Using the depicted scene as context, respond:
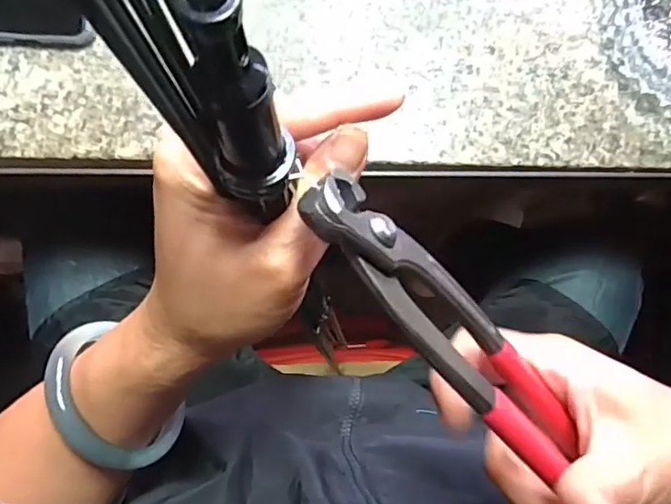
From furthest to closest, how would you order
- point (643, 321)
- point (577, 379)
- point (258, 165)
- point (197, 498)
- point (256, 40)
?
1. point (643, 321)
2. point (256, 40)
3. point (197, 498)
4. point (577, 379)
5. point (258, 165)

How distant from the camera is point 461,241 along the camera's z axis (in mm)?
763

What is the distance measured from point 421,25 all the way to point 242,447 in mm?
290

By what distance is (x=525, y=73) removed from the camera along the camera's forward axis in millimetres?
368

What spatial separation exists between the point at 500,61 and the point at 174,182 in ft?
0.900

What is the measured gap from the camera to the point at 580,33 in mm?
374

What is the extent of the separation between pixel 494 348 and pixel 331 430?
22.5 cm

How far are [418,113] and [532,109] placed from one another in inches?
3.18

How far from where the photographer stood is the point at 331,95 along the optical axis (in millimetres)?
361

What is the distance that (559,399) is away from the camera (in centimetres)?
20.7

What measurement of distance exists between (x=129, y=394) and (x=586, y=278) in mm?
412

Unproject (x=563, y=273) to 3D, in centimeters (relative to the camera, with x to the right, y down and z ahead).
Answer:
(21.4, 2.0, 49.0)

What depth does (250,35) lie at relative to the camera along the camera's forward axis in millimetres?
365

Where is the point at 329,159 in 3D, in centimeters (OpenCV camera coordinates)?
(-0.1, -3.2, 18.7)

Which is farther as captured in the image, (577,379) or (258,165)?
(577,379)

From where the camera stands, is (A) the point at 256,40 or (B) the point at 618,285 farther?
(B) the point at 618,285

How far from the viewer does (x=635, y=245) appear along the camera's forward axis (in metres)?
0.979

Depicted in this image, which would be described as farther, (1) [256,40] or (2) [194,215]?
(1) [256,40]

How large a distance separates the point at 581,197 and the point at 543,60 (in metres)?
0.771

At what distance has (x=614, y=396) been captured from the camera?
0.199m

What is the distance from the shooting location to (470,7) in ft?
1.225

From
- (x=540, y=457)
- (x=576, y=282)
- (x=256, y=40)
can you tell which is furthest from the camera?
(x=576, y=282)

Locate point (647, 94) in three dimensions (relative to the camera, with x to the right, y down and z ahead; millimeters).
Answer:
(220, -111, 365)
